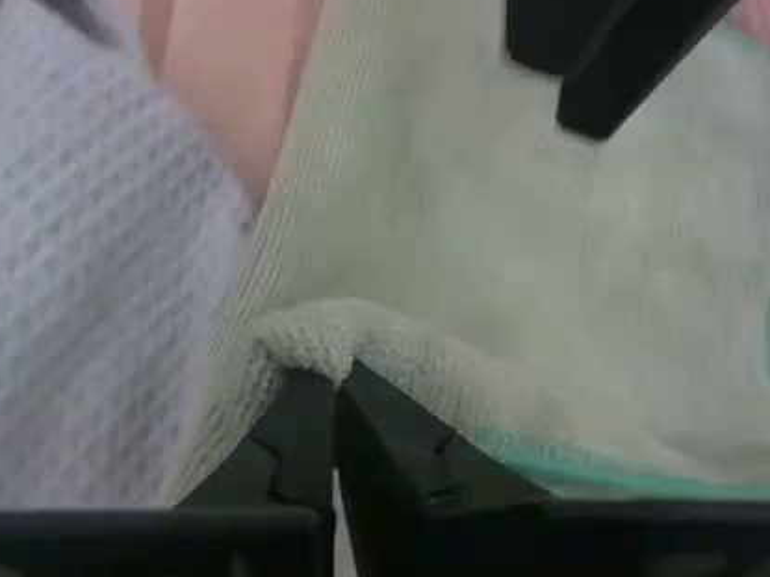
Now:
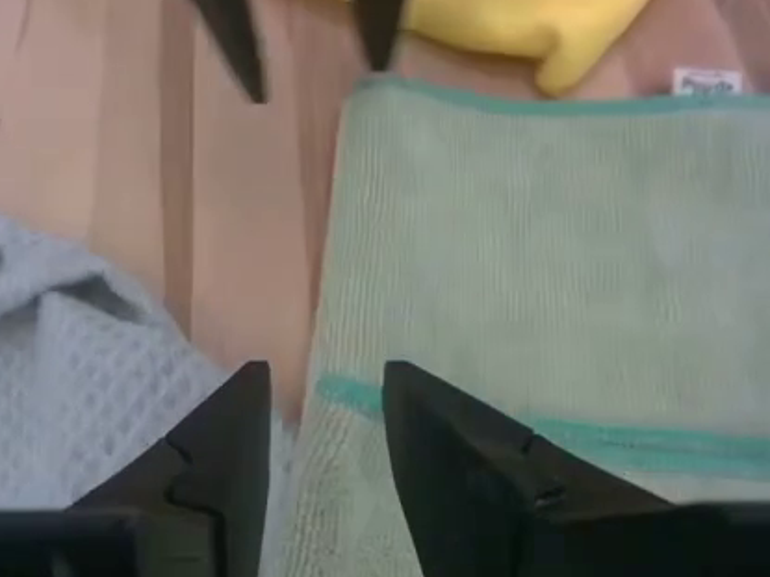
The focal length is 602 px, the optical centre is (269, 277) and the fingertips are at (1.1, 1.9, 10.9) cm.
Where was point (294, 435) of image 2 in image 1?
[252, 213]
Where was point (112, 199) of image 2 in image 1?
out of view
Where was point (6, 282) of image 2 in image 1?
out of view
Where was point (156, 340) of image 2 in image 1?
[132, 70]
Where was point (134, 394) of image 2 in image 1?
[100, 116]
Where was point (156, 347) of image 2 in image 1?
[132, 78]
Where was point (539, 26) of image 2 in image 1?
out of view
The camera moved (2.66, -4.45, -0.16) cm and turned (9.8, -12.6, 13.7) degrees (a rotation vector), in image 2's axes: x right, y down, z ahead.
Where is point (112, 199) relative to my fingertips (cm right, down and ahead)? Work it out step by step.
Match in image 1: out of view, so can't triangulate
Depth by eye: about 24.4 cm
Right of the camera = (x - centre x) * depth / focal length = (112 - 269) * 24.4 / 602 = -6.4 cm
Down from the camera = (y - centre y) * depth / focal length = (199 - 277) * 24.4 / 602 = -3.2 cm
From the fingertips = (right, down, depth) - fingertips = (-6.4, -3.2, 24.4) - (1.1, 1.9, 10.9) = (-7.5, -5.1, 13.5) cm
Is that point where the fingertips would close? no
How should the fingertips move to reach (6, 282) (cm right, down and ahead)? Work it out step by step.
Match in image 1: out of view, so can't triangulate
Depth by eye: about 20.7 cm
Right of the camera = (x - centre x) * depth / focal length = (6 - 269) * 20.7 / 602 = -9.0 cm
Down from the camera = (y - centre y) * depth / focal length = (282 - 277) * 20.7 / 602 = 0.2 cm
From the fingertips = (right, down, depth) - fingertips = (-9.0, 0.2, 20.7) - (1.1, 1.9, 10.9) = (-10.1, -1.7, 9.8) cm
Is that point where the fingertips would close? no
